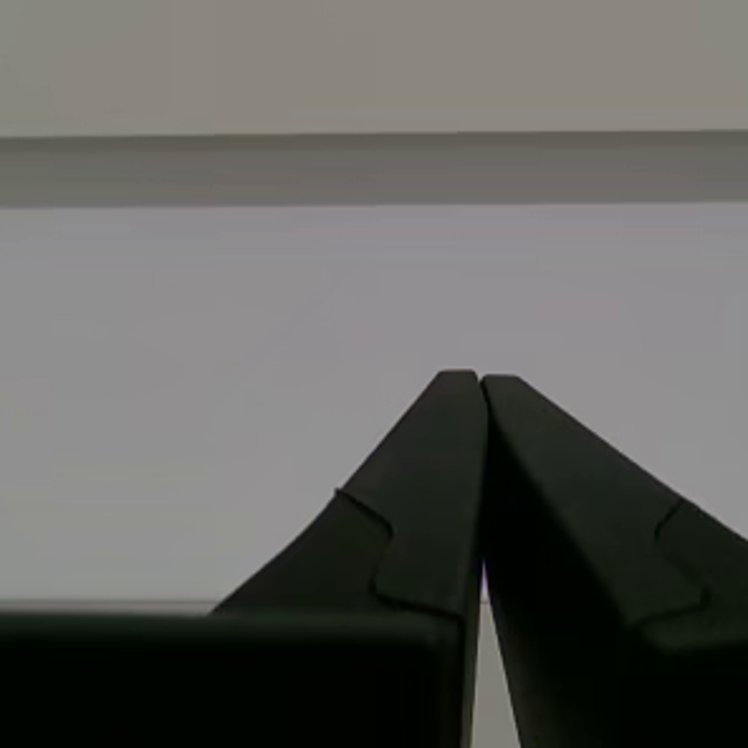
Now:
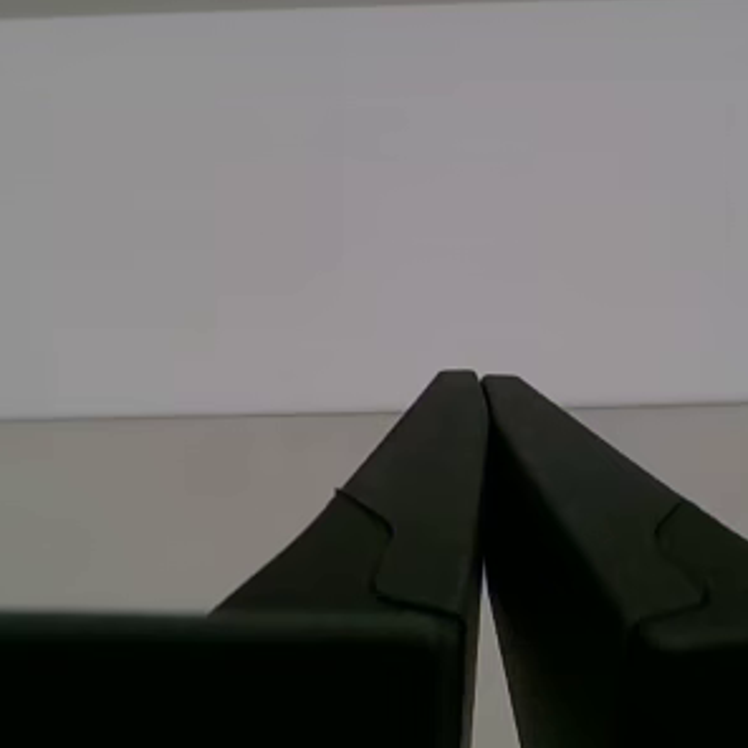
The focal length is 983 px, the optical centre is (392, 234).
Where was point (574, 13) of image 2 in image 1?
[573, 217]
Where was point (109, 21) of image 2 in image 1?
[108, 215]
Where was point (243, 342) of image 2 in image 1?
[235, 526]
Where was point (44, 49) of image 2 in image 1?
[41, 240]
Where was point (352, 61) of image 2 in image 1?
[350, 259]
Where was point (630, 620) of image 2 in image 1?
on the gripper
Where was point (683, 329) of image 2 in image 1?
hidden
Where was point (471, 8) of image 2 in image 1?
[470, 210]
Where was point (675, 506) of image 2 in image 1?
on the gripper
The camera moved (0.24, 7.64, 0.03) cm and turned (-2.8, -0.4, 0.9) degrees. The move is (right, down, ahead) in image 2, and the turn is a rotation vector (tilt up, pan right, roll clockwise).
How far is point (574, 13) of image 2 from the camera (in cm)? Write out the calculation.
Same point in image 1: (573, 217)
Lens distortion: small
Corrected for the turn = (573, 217) rotated by (2.8, 0.4, -0.9) degrees = (580, 166)
Shift in y = 166 - 13 = 153 px
Pixels from centre = 166 - 234 = -68 px
Depth = (focal length · move down - pixels from centre · move ahead) / shift = (983 · 7.64 - (-68) · 0.03) / 153 = (7510.12 - (-2.04)) / 153 = 7512.16 / 153 = 49.1 cm
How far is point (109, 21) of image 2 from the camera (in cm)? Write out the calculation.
Same point in image 1: (108, 215)
Lens distortion: small
Corrected for the turn = (108, 215) rotated by (2.8, 0.4, -0.9) degrees = (114, 171)
Shift in y = 171 - 21 = 150 px
Pixels from centre = 171 - 234 = -63 px
Depth = (focal length · move down - pixels from centre · move ahead) / shift = (983 · 7.64 - (-63) · 0.03) / 150 = (7510.12 - (-1.89)) / 150 = 7512.01 / 150 = 50.1 cm
